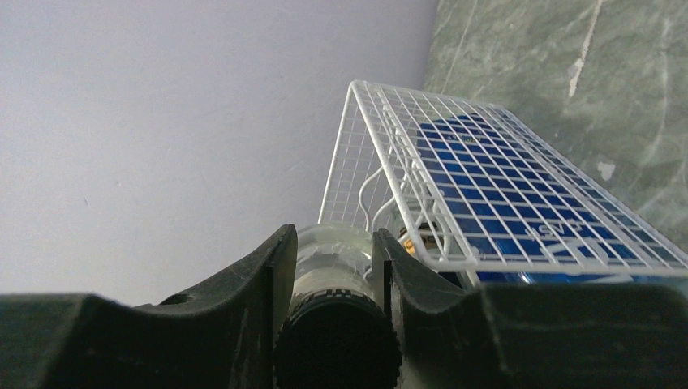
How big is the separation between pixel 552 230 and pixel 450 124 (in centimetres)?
11.9

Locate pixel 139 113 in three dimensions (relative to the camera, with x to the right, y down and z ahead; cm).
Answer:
(-29.0, -11.0, 48.0)

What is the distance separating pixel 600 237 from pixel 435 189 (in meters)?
0.084

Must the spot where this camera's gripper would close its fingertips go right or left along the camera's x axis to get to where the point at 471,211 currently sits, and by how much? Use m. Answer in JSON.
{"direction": "right", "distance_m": 0.062}

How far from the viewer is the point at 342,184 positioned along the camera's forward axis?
556 mm

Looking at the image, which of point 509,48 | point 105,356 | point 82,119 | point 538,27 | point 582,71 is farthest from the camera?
point 82,119

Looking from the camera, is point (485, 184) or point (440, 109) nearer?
point (485, 184)

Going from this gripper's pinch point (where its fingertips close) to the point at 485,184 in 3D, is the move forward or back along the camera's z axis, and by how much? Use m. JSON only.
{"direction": "forward", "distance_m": 0.045}

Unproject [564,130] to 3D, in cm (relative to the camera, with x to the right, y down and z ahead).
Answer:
(15.9, -4.7, 26.0)

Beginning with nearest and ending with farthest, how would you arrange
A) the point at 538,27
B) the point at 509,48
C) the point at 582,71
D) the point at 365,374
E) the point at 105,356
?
1. the point at 105,356
2. the point at 365,374
3. the point at 582,71
4. the point at 538,27
5. the point at 509,48

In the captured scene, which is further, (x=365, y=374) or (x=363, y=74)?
(x=363, y=74)

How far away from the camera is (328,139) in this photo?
53.9 cm

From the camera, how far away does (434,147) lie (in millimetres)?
220

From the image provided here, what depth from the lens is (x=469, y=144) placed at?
233 millimetres

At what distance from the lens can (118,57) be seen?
460 mm

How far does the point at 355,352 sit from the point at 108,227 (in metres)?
0.550

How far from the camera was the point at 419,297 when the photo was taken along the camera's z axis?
2.96 inches

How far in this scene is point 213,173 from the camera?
0.517 metres

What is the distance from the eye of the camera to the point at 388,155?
19.8cm

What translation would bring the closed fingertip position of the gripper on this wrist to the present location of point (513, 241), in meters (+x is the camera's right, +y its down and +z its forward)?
(0.079, 0.003, 0.008)

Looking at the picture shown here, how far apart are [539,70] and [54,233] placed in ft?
2.074

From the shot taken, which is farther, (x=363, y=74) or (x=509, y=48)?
(x=363, y=74)

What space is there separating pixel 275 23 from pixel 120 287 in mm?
454

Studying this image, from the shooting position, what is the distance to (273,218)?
549 mm

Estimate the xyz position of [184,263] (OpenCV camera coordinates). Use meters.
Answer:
(-0.255, 0.109, 0.539)

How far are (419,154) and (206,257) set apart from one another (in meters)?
0.447

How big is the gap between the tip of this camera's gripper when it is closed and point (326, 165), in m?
0.404
